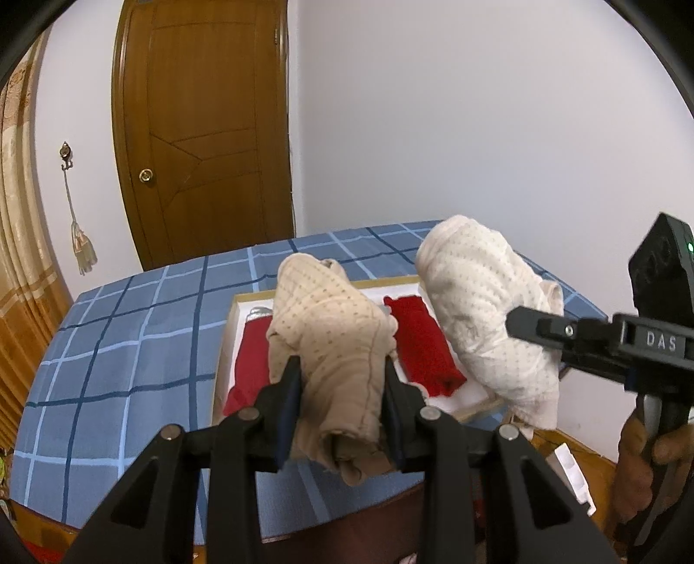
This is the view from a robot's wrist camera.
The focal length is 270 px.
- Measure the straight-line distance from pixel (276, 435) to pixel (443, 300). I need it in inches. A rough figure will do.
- 5 in
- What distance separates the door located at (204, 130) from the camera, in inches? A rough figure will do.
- 42 in
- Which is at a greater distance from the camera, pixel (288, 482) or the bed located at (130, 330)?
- the bed located at (130, 330)
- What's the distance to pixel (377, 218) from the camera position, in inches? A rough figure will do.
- 46 in
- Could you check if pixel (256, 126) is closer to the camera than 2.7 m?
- yes
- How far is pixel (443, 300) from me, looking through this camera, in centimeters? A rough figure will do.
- 16 cm
